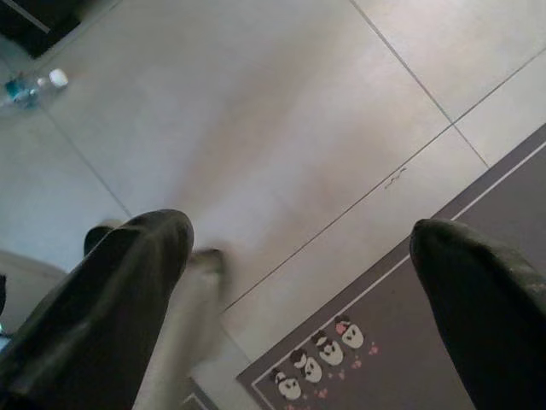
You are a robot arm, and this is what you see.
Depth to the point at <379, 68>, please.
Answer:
about 63 cm
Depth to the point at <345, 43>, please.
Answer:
about 62 cm
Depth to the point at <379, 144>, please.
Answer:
about 62 cm
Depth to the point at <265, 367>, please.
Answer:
about 63 cm
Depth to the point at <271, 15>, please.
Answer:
about 62 cm
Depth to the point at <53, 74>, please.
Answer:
about 60 cm
